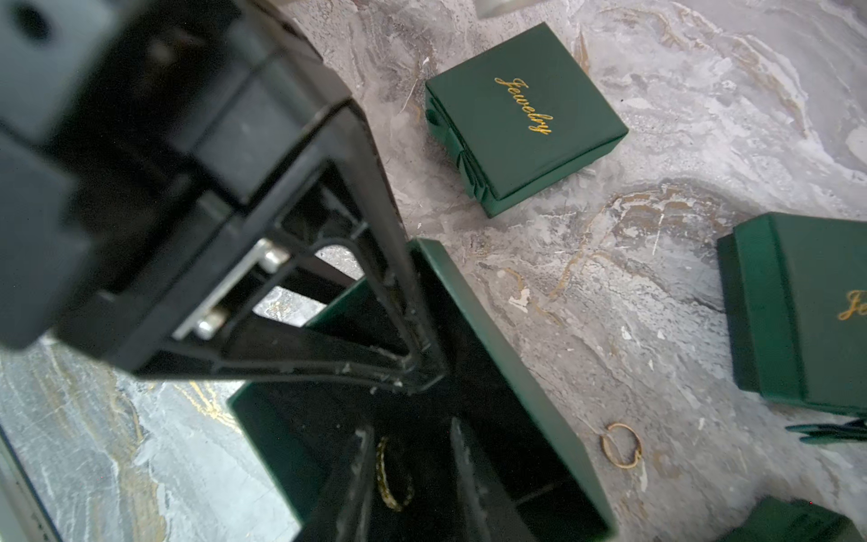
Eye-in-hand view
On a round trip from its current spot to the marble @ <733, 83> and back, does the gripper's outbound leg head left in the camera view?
No.
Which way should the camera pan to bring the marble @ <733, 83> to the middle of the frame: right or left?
Right.
